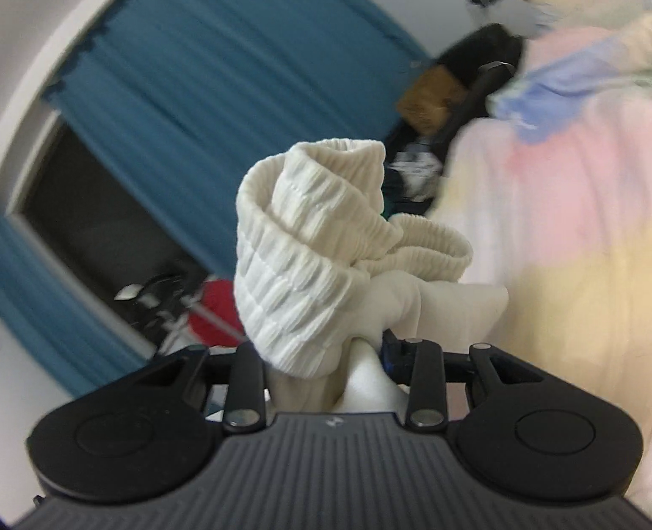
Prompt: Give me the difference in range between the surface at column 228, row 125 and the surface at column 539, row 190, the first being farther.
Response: 107 centimeters

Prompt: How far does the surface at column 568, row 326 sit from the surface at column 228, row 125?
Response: 158 centimeters

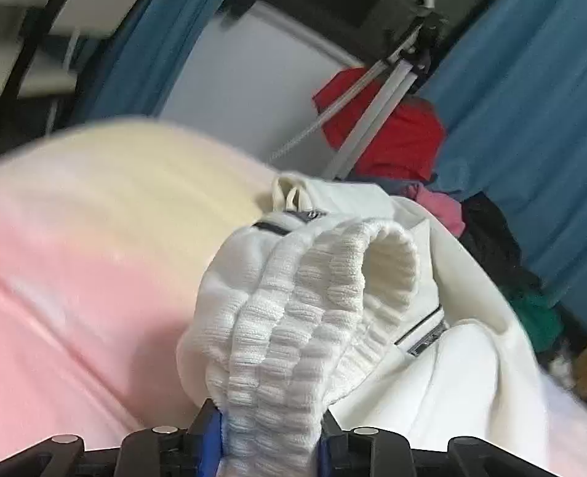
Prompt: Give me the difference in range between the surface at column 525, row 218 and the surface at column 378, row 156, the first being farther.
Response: 29 centimeters

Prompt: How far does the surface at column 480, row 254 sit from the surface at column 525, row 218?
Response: 42 centimeters

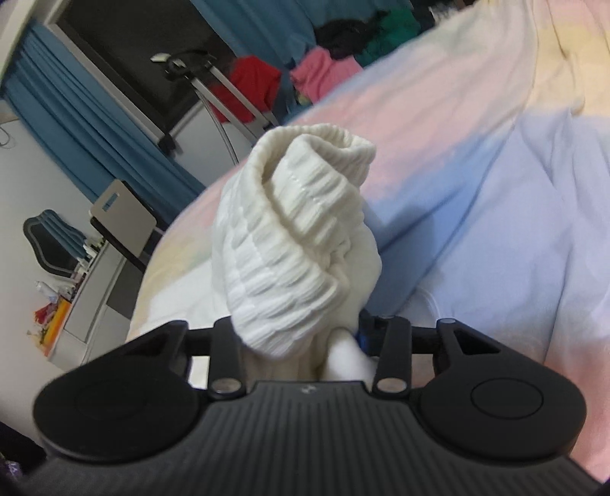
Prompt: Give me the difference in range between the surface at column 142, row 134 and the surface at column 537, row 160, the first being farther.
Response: 136 centimeters

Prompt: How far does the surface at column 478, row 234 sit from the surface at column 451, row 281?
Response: 4 centimeters

